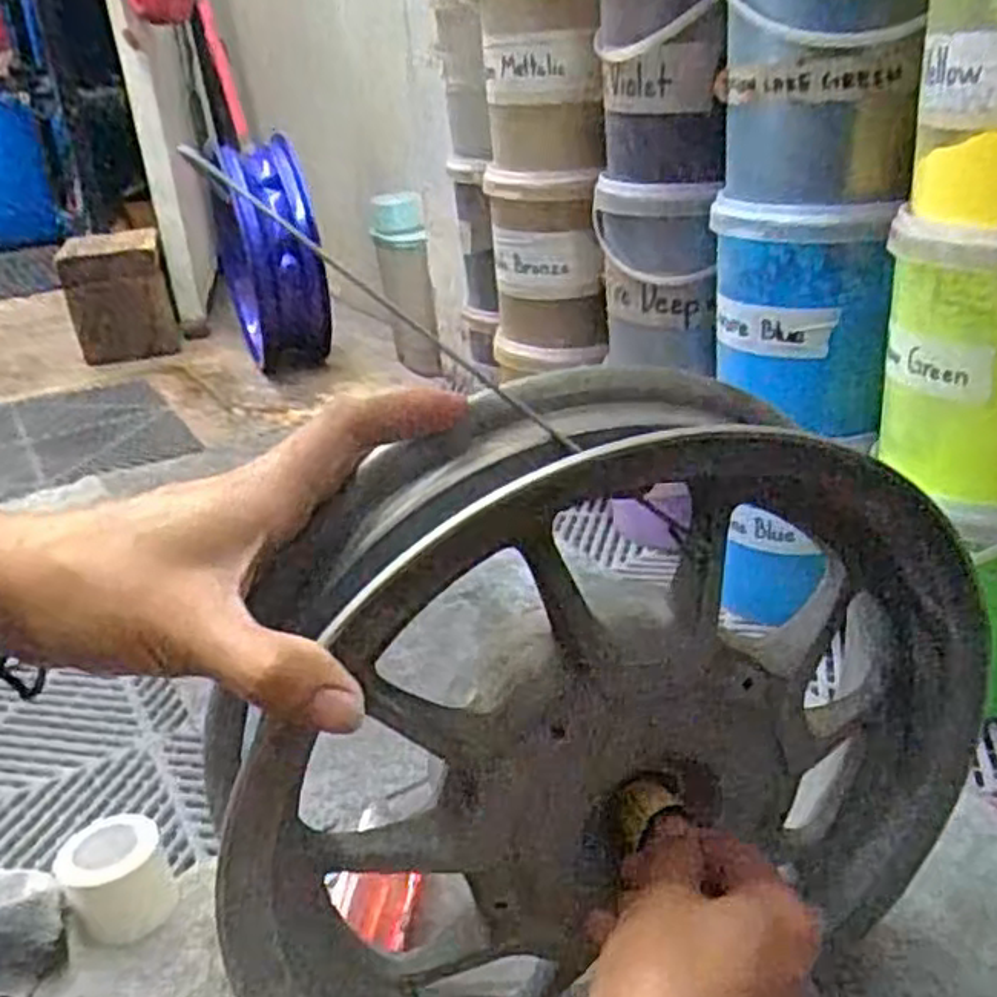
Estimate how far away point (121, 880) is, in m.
0.522
